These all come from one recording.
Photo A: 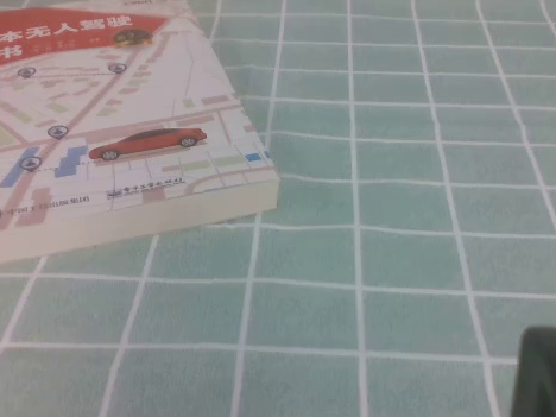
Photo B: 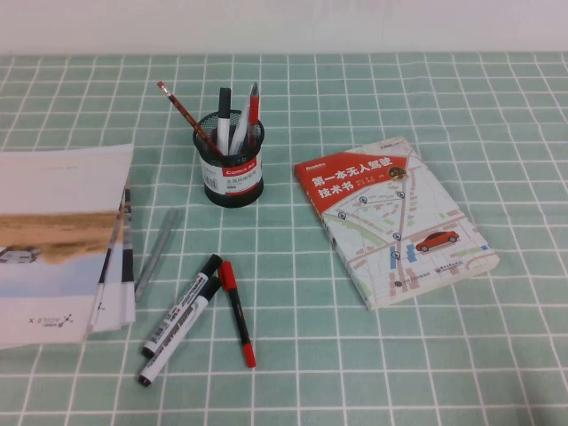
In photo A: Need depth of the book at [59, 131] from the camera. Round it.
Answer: 38 cm, roughly.
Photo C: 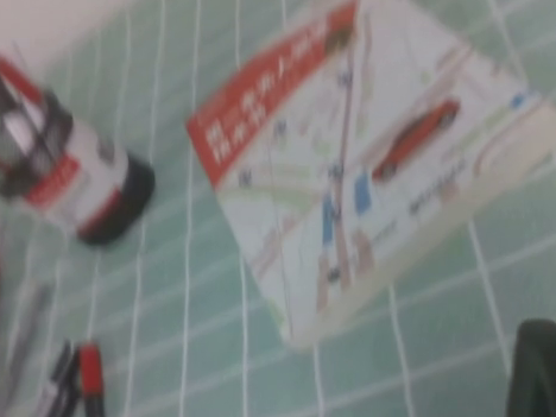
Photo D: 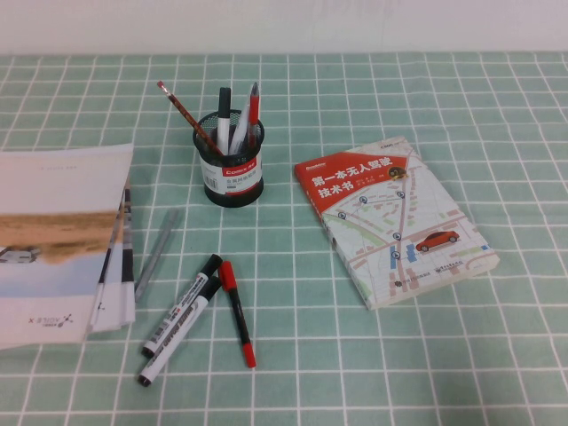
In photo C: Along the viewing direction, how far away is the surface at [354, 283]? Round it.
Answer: The surface at [354, 283] sits about 35 cm away.
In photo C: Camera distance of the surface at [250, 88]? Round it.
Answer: Depth: 50 cm.
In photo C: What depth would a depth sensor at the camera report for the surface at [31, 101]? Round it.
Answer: About 51 cm.
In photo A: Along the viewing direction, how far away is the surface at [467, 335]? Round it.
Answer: Approximately 29 cm.
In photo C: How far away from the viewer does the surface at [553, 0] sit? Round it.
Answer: The depth is 39 cm.
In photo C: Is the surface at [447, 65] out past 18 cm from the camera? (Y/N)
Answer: Y
